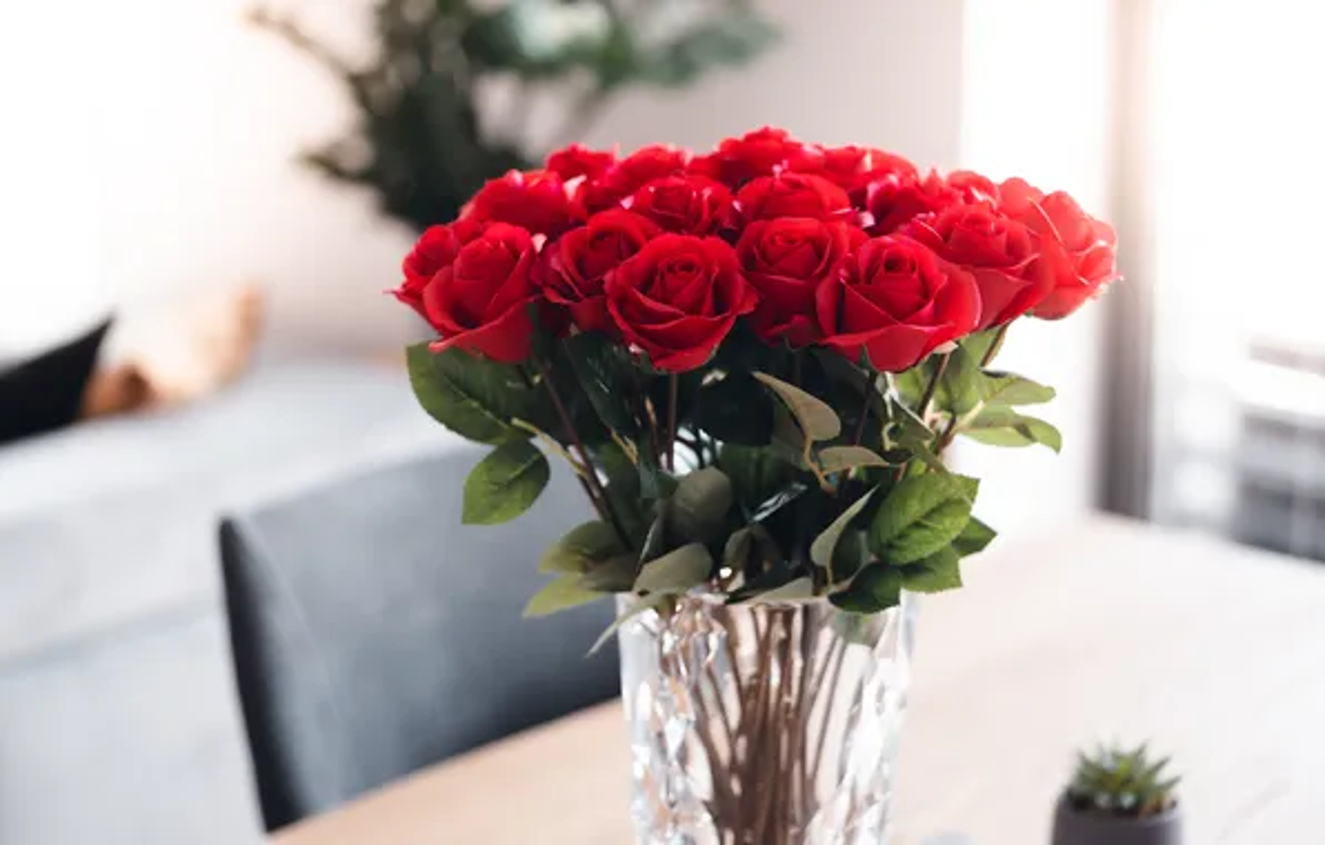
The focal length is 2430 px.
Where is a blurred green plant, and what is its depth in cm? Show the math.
Pixel: (1121, 783)
Edges: (1072, 781), (1177, 786)
Size in pixels = sqrt((1177 - 1072)^2 + (786 - 781)^2) = 105 px
Physical size: about 4.6 cm
Distance from the camera = focal length * physical size / size in pixels = 2430 * 4.6 / 105 = 106.5 cm
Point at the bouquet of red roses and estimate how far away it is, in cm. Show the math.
Pixel: (741, 363)
Edges: (414, 370), (1114, 276)
Size in pixels = sqrt((1114 - 414)^2 + (370 - 276)^2) = 706 px
Physical size: about 29.1 cm
Distance from the camera = focal length * physical size / size in pixels = 2430 * 29.1 / 706 = 100.2 cm
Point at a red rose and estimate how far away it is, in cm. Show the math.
Pixel: (897, 303)
Edges: (819, 314), (979, 294)
Size in pixels = sqrt((979 - 819)^2 + (314 - 294)^2) = 161 px
Physical size: about 6.2 cm
Distance from the camera = focal length * physical size / size in pixels = 2430 * 6.2 / 161 = 93.6 cm
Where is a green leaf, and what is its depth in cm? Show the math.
Pixel: (472, 394)
Edges: (407, 363), (543, 423)
Size in pixels = sqrt((543 - 407)^2 + (423 - 363)^2) = 149 px
Physical size: about 6.3 cm
Distance from the camera = focal length * physical size / size in pixels = 2430 * 6.3 / 149 = 102.7 cm
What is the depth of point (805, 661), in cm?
103.1
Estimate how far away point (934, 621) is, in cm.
150.4
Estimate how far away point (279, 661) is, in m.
1.36
